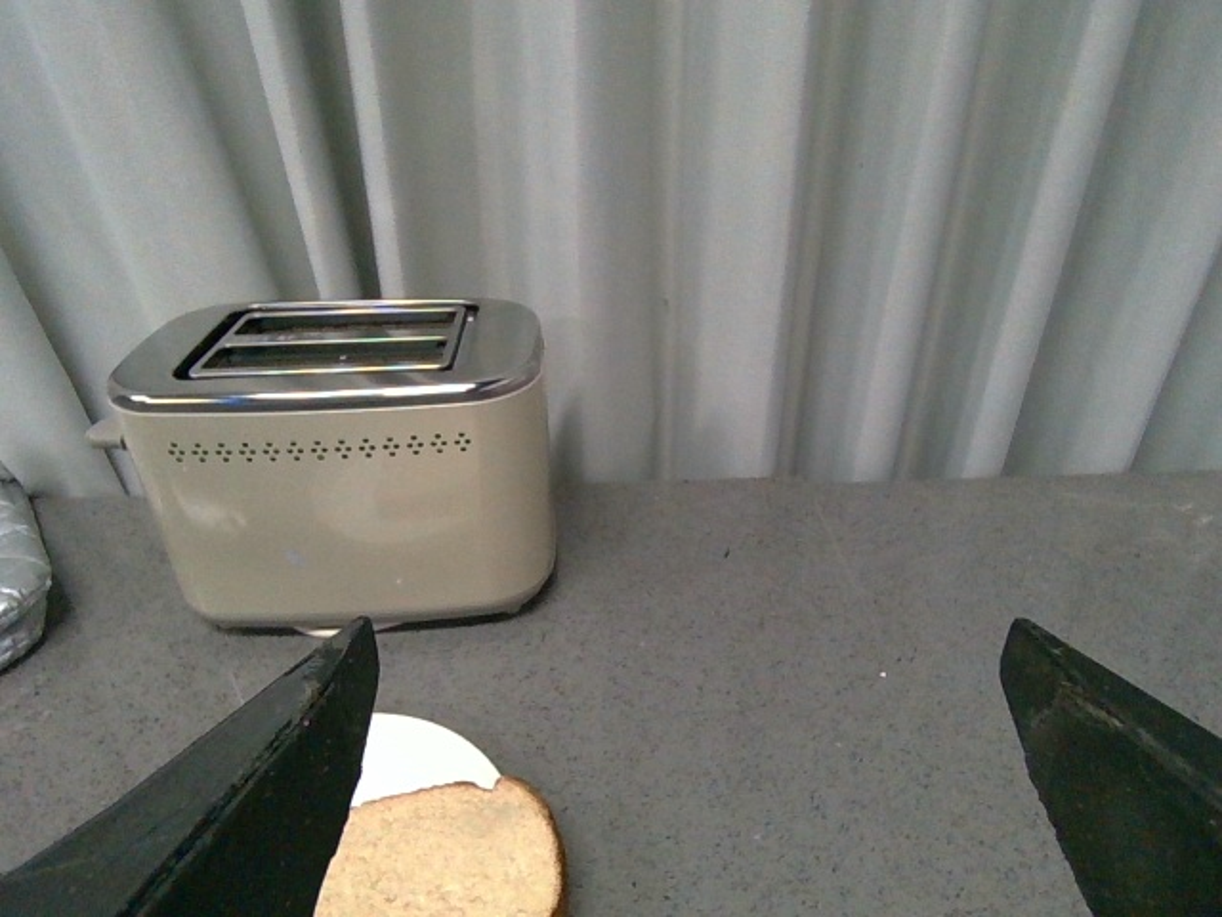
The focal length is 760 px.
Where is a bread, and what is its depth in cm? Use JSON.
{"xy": [461, 849], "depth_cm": 35.4}
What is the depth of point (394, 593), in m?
0.490
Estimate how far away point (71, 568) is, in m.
0.576
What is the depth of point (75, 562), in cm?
58.3
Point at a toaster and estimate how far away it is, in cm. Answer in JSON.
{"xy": [340, 457], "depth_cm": 43.4}
